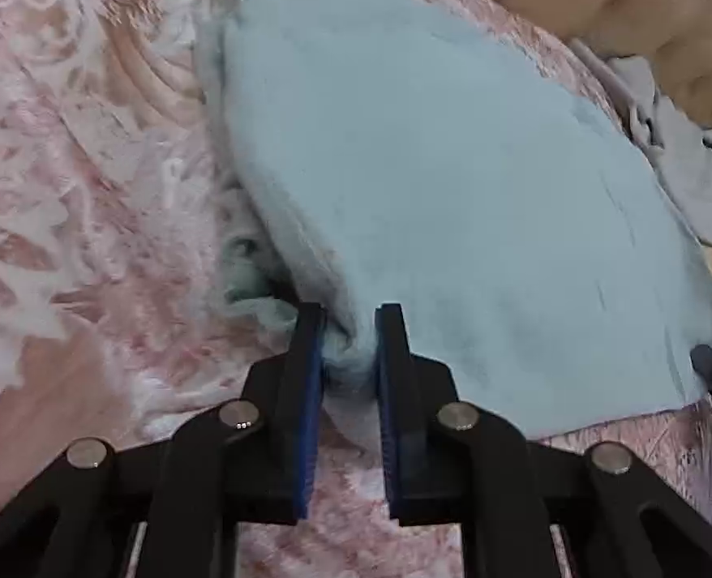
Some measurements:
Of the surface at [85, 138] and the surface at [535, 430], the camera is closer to the surface at [85, 138].
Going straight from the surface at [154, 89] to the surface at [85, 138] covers 1.5 inches.
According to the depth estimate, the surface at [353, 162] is 8.4 inches from the camera.
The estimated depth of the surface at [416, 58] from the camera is 10.5 inches.
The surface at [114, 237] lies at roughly 6.2 inches from the camera.
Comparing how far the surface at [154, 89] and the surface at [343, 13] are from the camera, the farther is the surface at [343, 13].
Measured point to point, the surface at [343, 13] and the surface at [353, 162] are 4.1 inches apart.
